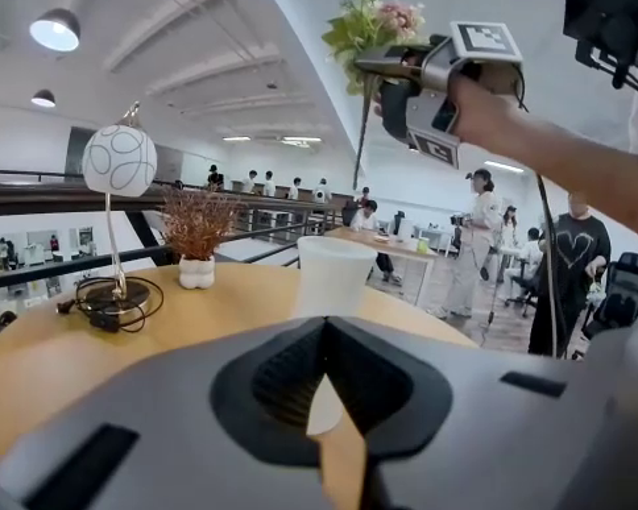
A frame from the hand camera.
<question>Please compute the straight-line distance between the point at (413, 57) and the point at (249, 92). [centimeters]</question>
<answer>487.6 centimeters</answer>
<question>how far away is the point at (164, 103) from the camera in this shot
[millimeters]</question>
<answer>3427 millimeters</answer>
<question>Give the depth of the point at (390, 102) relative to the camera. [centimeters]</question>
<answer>18.3 centimeters</answer>
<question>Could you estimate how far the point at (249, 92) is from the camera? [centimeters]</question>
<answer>334.1 centimeters</answer>
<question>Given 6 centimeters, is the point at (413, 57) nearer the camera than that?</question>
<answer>no</answer>
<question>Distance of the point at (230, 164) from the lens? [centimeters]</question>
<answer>529.8 centimeters</answer>
